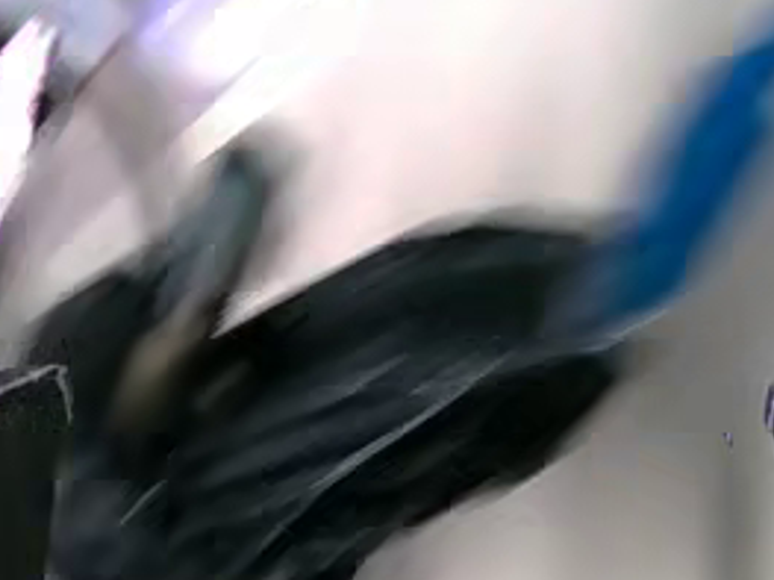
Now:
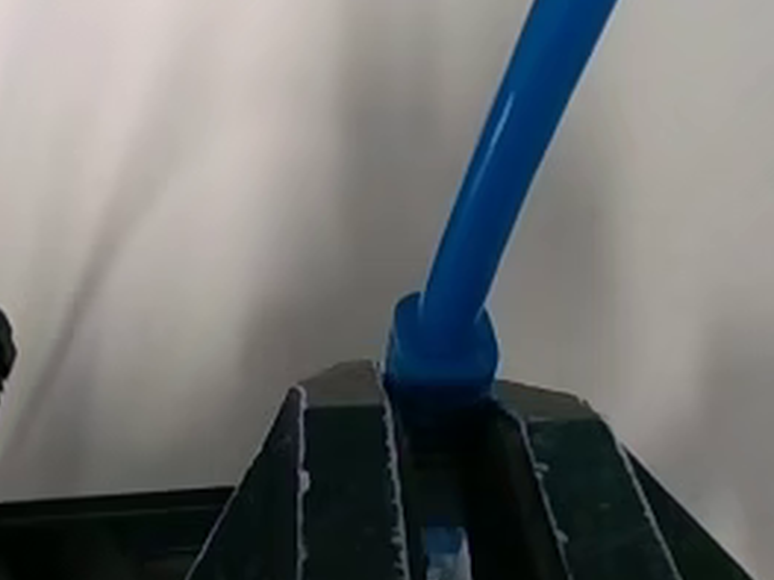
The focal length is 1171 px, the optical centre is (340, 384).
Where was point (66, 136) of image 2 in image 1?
[440, 155]
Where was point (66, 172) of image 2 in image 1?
[442, 182]
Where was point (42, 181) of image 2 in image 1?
[423, 191]
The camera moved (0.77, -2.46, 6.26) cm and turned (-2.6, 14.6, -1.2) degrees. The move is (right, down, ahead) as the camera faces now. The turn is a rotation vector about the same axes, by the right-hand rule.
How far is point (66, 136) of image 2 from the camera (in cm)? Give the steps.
In image 1: (440, 155)
Lens distortion: small
With the camera's turn undone = (440, 155) rotated by (2.6, -14.6, 1.2) degrees = (144, 95)
Parallax in x = 144 - 66 = 78 px
Pixels from centre = 144 - 340 = -196 px
Depth = (focal length * move right - pixels from centre * move ahead) / parallax = (1171 * 0.77 - (-196) * 6.26) / 78 = (901.67 - (-1226.96)) / 78 = 2128.63 / 78 = 27.3 cm
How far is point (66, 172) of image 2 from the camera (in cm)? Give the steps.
In image 1: (442, 182)
Lens distortion: small
With the camera's turn undone = (442, 182) rotated by (2.6, -14.6, 1.2) degrees = (146, 123)
Parallax in x = 146 - 66 = 80 px
Pixels from centre = 146 - 340 = -194 px
Depth = (focal length * move right - pixels from centre * move ahead) / parallax = (1171 * 0.77 - (-194) * 6.26) / 80 = (901.67 - (-1214.44)) / 80 = 2116.11 / 80 = 26.5 cm
